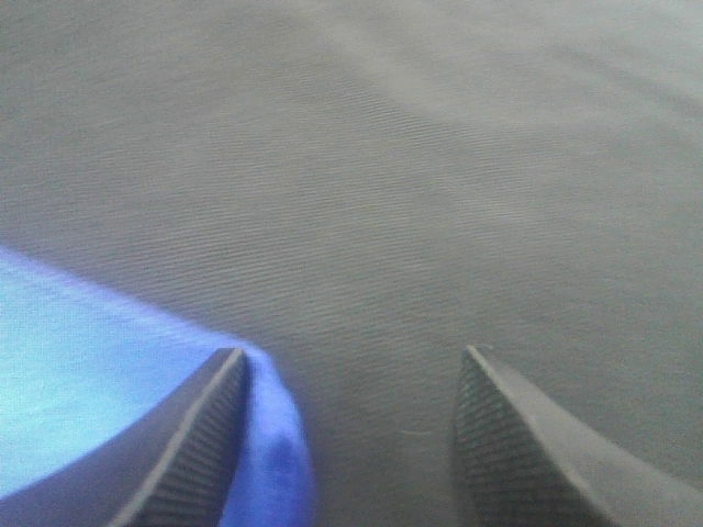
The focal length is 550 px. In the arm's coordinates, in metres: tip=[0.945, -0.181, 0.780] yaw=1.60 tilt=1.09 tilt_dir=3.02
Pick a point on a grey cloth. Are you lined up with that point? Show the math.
Grey cloth: at (497, 224)
Going straight down, the gripper lands at: (317, 440)
Gap right in the image ≈ 0.067 m
Gap up in the image ≈ 0.088 m
Image right, in the arm's axes = (cos(yaw), sin(yaw)) = (cos(1.60), sin(1.60)) = (-0.029, 1.000)
Image up, in the arm's axes = (-sin(yaw), cos(yaw)) = (-1.000, -0.029)
Move = gap right × image right + gap up × image up = 0.067 × (-0.029, 1.000) + 0.088 × (-1.000, -0.029) = (-0.090, 0.064) m
New position = tip + move = (0.945, -0.181) + (-0.090, 0.064) = (0.855, -0.117) m
Distance to move = √((-0.090)² + 0.064²) = 0.110 m
Lined up (within 0.02 m)? 0.110 ≥ 0.02, so no
